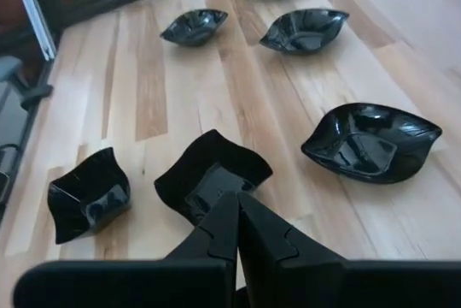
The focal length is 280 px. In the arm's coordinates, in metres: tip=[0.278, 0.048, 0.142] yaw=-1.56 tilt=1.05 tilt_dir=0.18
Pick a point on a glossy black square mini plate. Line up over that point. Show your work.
Glossy black square mini plate: at (370, 142)
Spot straight below the gripper: (274, 285)
Gap right in the picture ≈ 0.097 m
Gap up in the picture ≈ 0.100 m
Picture right, in the arm's axes = (cos(yaw), sin(yaw)) = (cos(-1.56), sin(-1.56)) = (0.011, -1.000)
Picture up, in the arm's axes = (-sin(yaw), cos(yaw)) = (1.000, 0.011)
Move = gap right · picture right + gap up · picture up = 0.097 · (0.011, -1.000) + 0.100 · (1.000, 0.011) = (0.101, -0.096) m
New position = tip + move = (0.278, 0.048) + (0.101, -0.096) = (0.379, -0.048) m
Length of the move = √(0.101² + (-0.096)²) = 0.139 m
Already lined up (within 0.02 m)? 0.139 ≥ 0.02, so no
